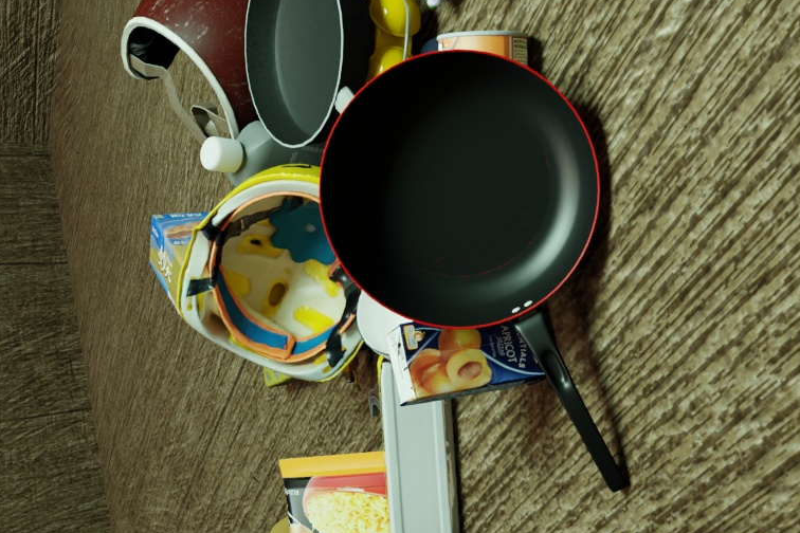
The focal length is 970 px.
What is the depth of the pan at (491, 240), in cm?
74.0
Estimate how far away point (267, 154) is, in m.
1.061
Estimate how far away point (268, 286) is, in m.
0.951
